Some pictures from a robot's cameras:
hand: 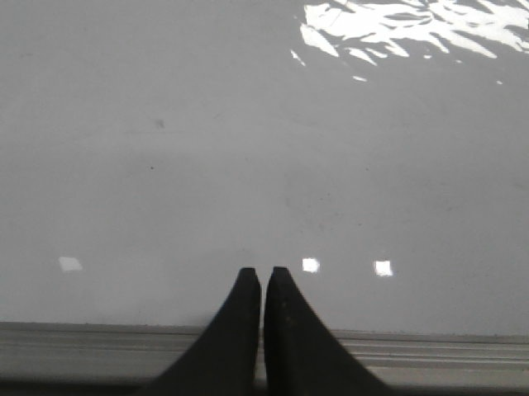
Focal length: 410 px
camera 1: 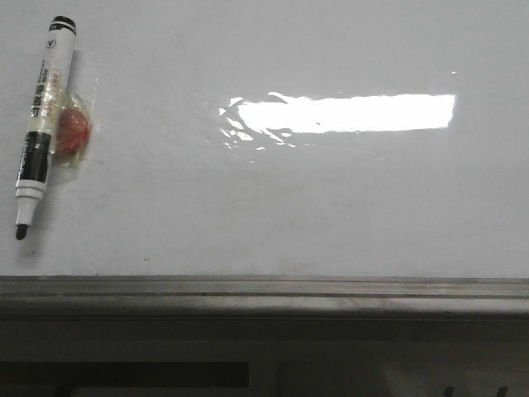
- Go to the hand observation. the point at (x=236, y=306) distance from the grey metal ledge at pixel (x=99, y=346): 80mm
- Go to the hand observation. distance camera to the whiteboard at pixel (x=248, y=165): 157mm
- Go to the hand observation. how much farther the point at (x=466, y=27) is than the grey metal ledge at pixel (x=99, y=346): 26mm
